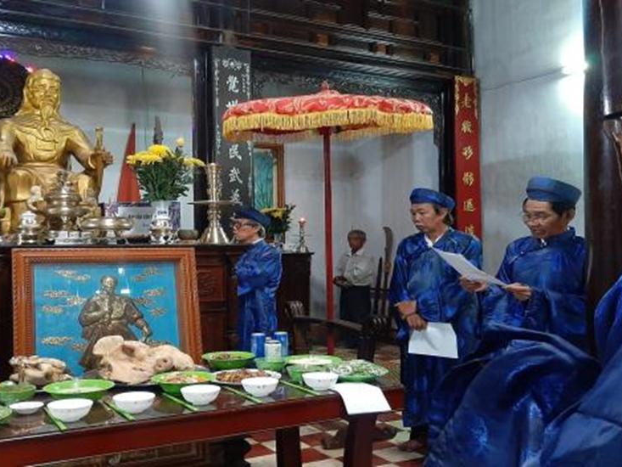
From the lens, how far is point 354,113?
3.42 meters

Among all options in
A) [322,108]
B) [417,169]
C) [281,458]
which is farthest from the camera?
[417,169]

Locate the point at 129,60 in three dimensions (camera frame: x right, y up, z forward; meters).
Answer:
(-1.53, 1.46, 5.56)

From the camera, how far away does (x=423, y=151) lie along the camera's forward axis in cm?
765

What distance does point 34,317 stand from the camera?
110 inches

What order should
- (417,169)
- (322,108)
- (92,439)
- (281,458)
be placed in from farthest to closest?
1. (417,169)
2. (322,108)
3. (281,458)
4. (92,439)

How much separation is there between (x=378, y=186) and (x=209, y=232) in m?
4.40

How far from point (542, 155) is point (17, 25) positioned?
463 cm

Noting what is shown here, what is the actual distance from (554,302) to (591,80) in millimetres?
1043

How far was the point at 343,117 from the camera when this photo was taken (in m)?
3.43

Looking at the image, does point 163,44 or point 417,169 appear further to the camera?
point 417,169

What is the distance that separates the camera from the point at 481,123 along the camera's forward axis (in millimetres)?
7005

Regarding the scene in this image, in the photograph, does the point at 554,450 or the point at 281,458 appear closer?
the point at 554,450

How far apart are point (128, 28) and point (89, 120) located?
176cm

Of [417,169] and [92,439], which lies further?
[417,169]

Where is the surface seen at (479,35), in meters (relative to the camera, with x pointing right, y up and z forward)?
(1.73, 2.05, 7.03)

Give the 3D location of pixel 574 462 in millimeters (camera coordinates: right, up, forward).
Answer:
(284, -247, 740)

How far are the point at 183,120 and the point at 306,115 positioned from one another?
4.06 meters

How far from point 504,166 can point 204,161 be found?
302 cm

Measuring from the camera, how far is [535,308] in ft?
10.2

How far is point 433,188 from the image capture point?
7.46 m

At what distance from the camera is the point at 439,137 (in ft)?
23.1

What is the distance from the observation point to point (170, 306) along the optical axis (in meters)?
3.12
